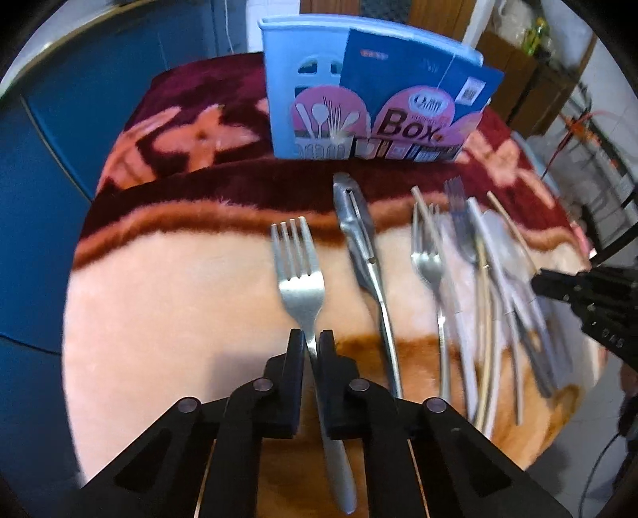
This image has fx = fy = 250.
1. Find the depth of the spot at pixel <221, 80>. Tell me briefly.
Depth: 234 millimetres.
2. does the spot at pixel <186, 218> exceed 100 millimetres in distance from the camera
Yes
3. Estimate the camera's range to the spot at pixel <400, 104>. Tell me briefly.
125 millimetres.
